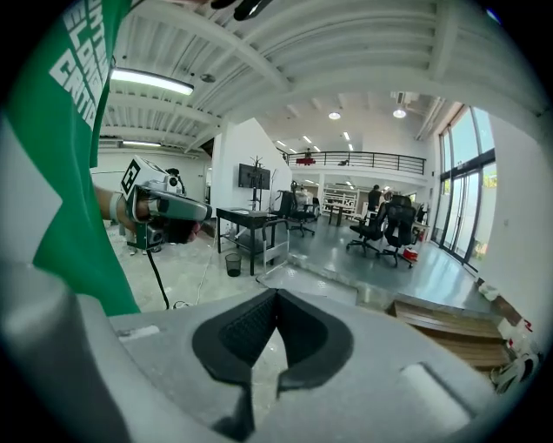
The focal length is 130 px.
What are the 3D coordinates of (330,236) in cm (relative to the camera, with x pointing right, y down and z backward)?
(134.8, 36.5, -311.1)

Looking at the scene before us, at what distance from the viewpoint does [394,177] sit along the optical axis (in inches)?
186.60

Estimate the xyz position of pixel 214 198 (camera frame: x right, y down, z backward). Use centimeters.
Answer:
(-147.3, -55.9, -293.4)

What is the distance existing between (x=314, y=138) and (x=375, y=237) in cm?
757.7

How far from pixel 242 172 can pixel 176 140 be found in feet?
8.17

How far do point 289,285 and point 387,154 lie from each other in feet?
23.80

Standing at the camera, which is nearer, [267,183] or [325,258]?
[325,258]

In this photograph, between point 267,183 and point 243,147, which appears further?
point 267,183

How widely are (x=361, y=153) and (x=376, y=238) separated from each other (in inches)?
230.17

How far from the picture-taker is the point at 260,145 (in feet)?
13.38

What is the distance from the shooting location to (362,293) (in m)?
1.31

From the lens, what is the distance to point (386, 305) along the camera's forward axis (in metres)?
1.11

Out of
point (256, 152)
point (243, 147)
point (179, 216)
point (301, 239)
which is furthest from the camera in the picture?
point (256, 152)

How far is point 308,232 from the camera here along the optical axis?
325.2cm

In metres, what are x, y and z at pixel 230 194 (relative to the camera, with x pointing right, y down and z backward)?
(-1.032, -0.611, -2.862)

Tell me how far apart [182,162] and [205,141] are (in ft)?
6.79

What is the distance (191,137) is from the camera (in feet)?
11.06

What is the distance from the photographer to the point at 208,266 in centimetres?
187.5

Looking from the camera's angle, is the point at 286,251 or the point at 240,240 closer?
the point at 286,251

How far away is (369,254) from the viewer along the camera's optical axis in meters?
2.12

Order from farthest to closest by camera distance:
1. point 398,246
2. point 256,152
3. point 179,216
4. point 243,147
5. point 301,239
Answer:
point 256,152, point 243,147, point 301,239, point 398,246, point 179,216

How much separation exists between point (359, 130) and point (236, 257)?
797.9 cm

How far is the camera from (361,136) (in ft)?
19.35
